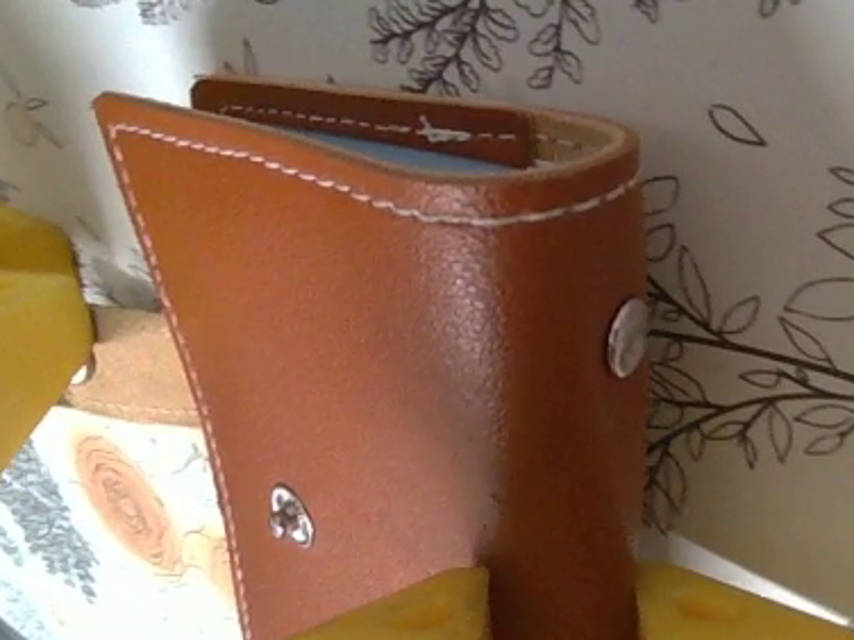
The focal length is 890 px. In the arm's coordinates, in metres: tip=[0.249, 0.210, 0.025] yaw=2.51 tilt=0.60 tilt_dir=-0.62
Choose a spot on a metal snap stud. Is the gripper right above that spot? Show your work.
Metal snap stud: pixel (630, 321)
Where the gripper would land: (560, 607)
Gap right in the image ≈ 0.007 m
Gap up in the image ≈ 0.035 m
Image right, in the arm's axes = (cos(yaw), sin(yaw)) = (cos(2.51), sin(2.51)) = (-0.807, 0.590)
Image up, in the arm's axes = (-sin(yaw), cos(yaw)) = (-0.590, -0.807)
Move = gap right * image right + gap up * image up = 0.007 * (-0.807, 0.590) + 0.035 * (-0.590, -0.807) = (-0.026, -0.024) m
Target = tip + move = (0.249, 0.210) + (-0.026, -0.024) = (0.223, 0.186) m
Distance to move = sqrt((-0.026)^2 + (-0.024)^2) = 0.035 m
Lined up (within 0.02 m)? 0.035 >= 0.02, so no
